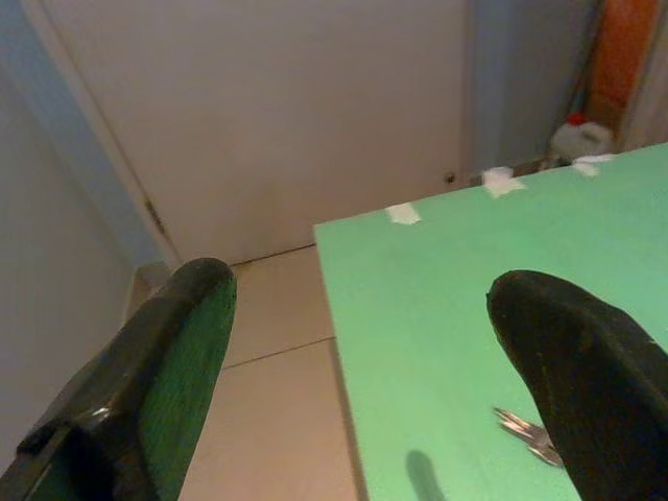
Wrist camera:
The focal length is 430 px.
[request] What is the true 3D distance from the spot near (527, 430) to the surface at (374, 413)? Answer in cm. Leave out the unit.
[reply] 11.2
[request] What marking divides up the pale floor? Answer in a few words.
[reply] Thin dark lines between tiles
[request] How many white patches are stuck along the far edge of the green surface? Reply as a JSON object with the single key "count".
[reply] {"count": 3}
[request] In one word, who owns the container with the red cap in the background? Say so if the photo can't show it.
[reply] Unknown
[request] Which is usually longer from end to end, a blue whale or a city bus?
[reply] An adult blue whale is usually longer than a city bus.
